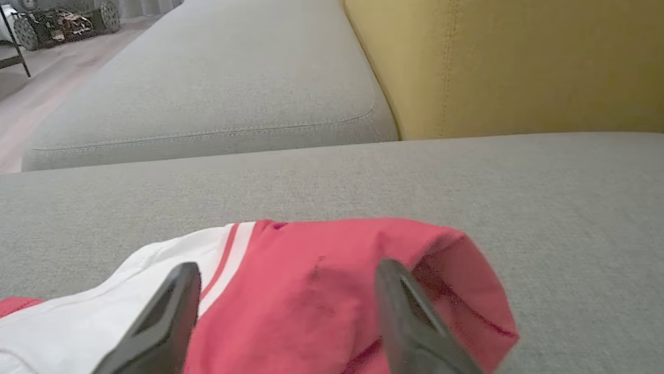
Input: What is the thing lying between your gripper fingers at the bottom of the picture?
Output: A piece of red and white fabric
Input: Does the spot at pixel [393, 168] or the spot at pixel [47, 62] sit farther from the camera?
Output: spot at pixel [47, 62]
Input: Does the yellow backrest near [535, 11] sit beyond the 260 mm mark from the camera? (Y/N)
Output: Y
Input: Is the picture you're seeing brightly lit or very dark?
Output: Brightly lit
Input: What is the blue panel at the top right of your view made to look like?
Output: It's yellow, not blue; it looks like upholstery
Input: depth from camera for the spot at pixel [579, 278]
Measure in millimetres. Leave out the unit.
Output: 257
